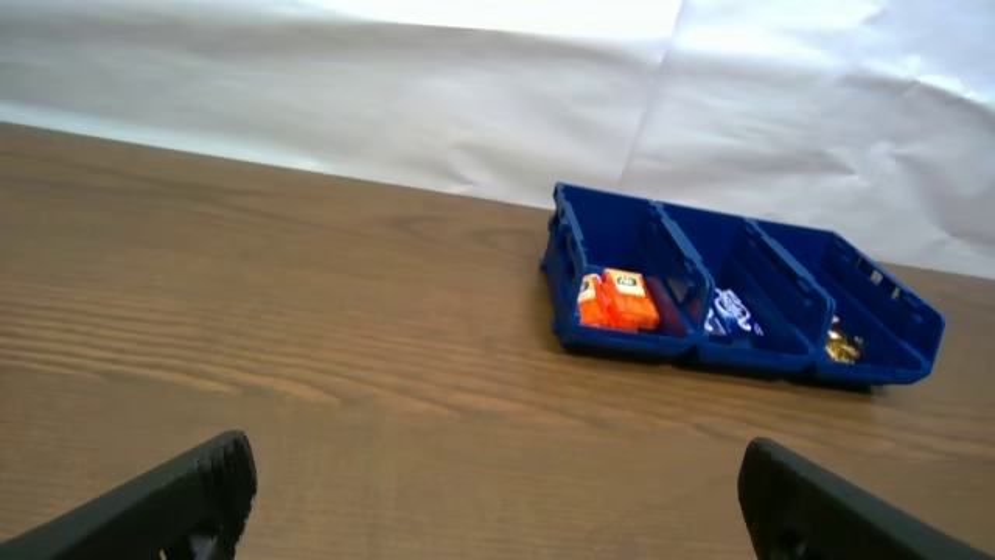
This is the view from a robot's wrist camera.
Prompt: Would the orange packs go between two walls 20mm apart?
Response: No

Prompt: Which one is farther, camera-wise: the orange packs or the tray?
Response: The tray

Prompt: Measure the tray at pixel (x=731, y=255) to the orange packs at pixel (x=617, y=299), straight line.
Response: Around 178mm

